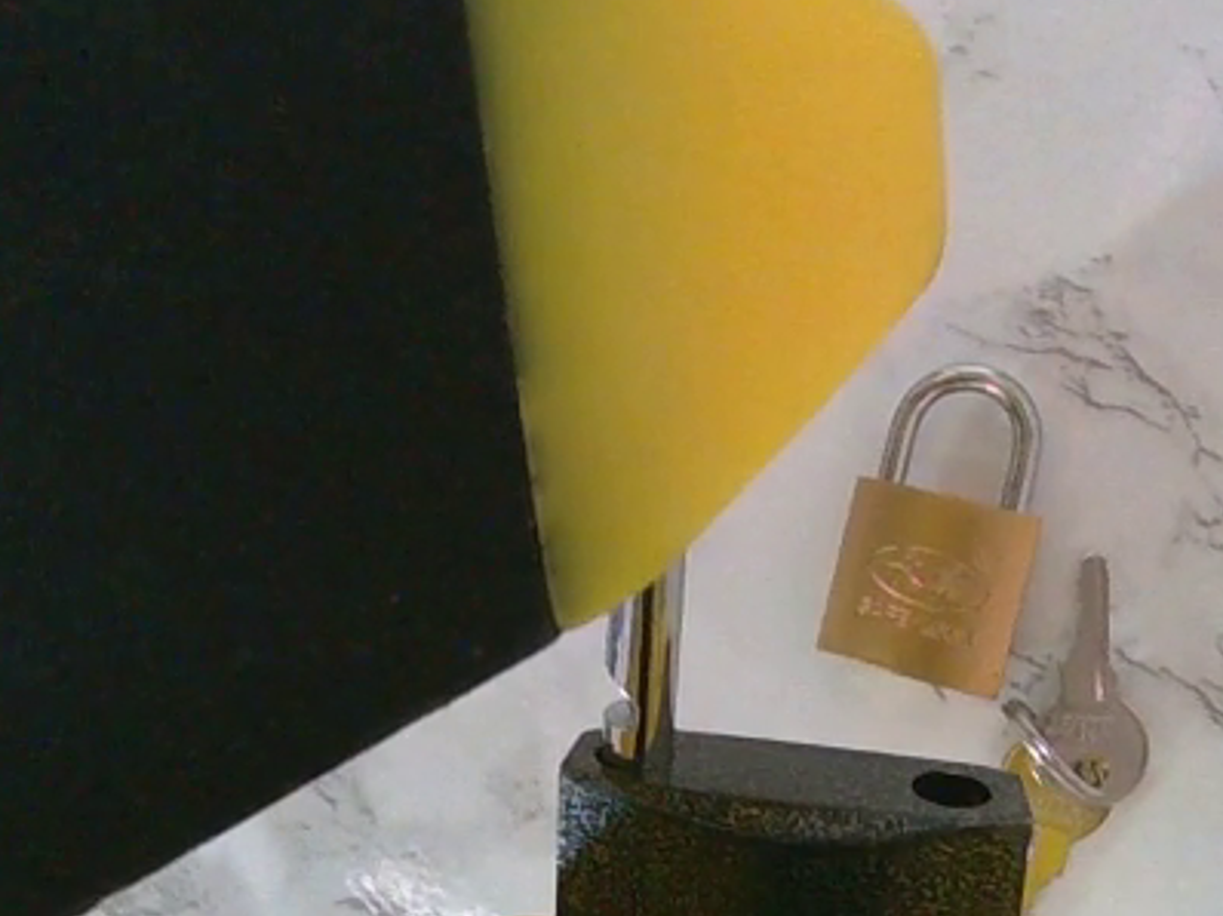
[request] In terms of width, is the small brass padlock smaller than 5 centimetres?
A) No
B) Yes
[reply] B
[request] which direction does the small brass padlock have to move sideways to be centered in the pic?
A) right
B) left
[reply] B
